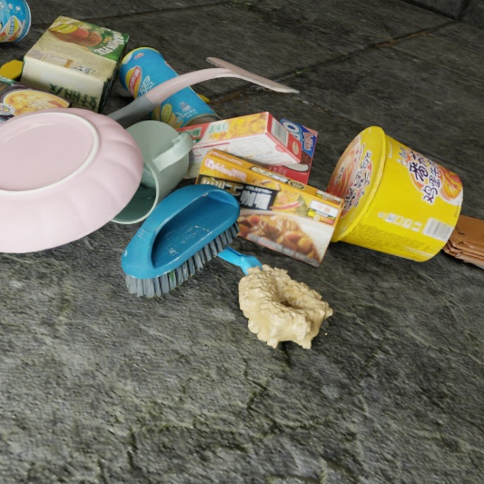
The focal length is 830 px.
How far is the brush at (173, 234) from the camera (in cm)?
76.1
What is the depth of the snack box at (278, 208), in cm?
88.4
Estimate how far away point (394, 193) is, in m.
0.88
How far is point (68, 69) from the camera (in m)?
1.14
